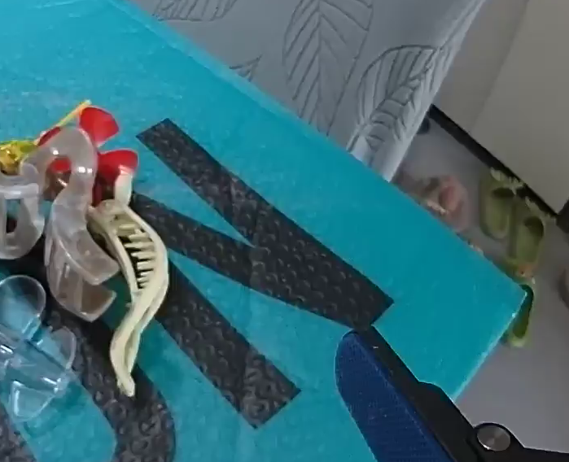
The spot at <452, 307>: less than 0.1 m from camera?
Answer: no
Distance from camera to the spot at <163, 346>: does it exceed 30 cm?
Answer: no
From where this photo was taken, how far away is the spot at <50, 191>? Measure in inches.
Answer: 8.0 in from the camera.
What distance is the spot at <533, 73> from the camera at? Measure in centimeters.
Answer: About 124.8 cm.
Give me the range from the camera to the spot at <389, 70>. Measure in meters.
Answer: The camera is 0.390 m from the spot at <389, 70>.
